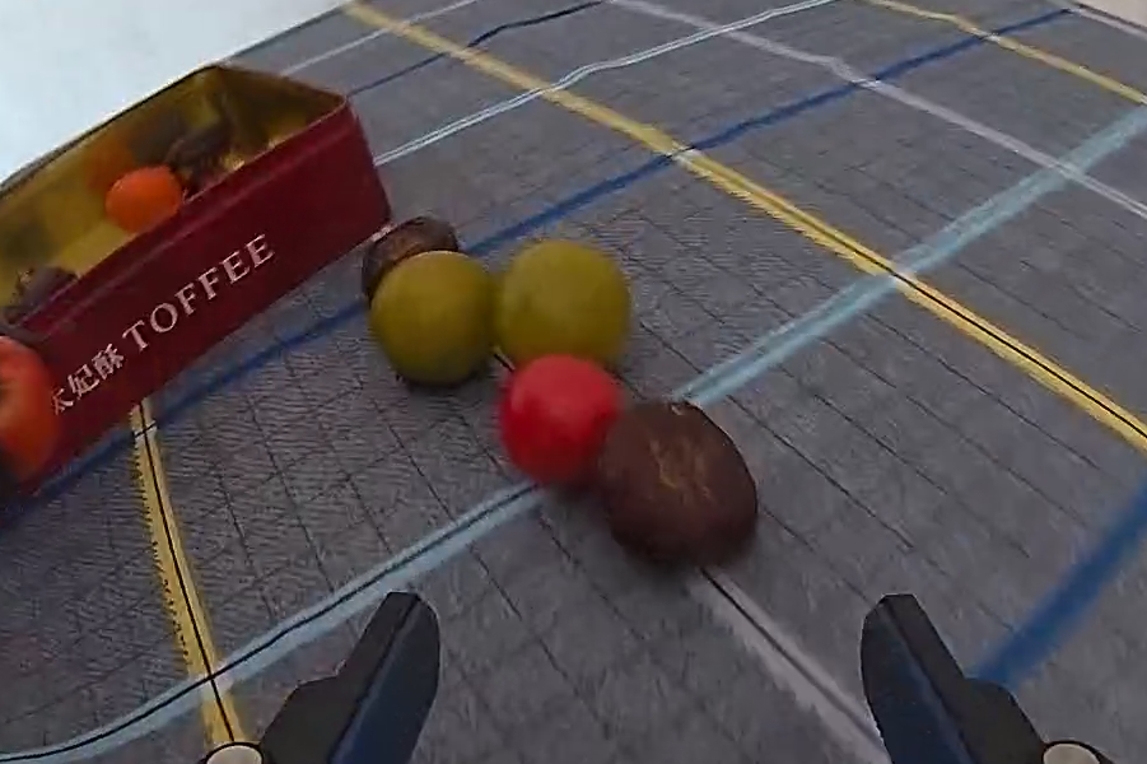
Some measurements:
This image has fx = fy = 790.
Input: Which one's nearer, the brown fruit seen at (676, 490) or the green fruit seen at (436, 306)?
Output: The brown fruit
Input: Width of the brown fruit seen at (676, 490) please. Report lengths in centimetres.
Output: 3 centimeters
